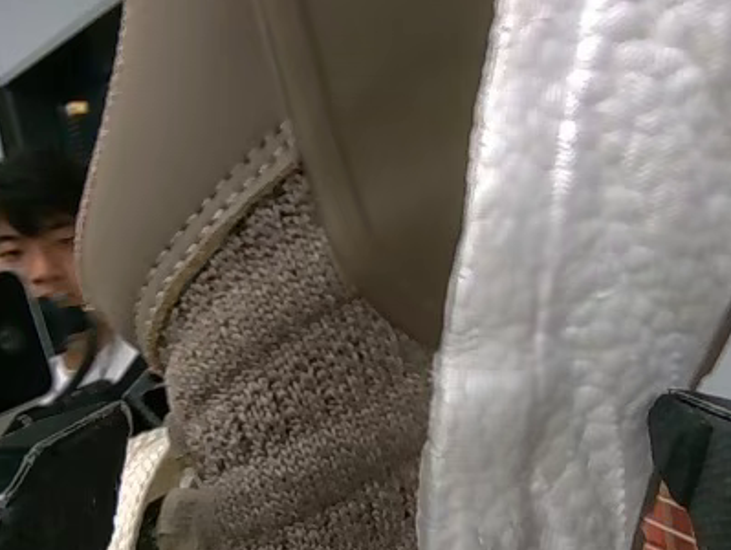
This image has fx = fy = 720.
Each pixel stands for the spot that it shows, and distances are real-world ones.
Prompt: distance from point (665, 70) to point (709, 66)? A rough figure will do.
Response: 6 millimetres

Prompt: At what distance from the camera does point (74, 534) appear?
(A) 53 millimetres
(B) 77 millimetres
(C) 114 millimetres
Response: (B)

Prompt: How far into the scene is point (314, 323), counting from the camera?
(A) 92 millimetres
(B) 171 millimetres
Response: (A)

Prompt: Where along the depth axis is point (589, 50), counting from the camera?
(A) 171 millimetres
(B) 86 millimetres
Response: (B)

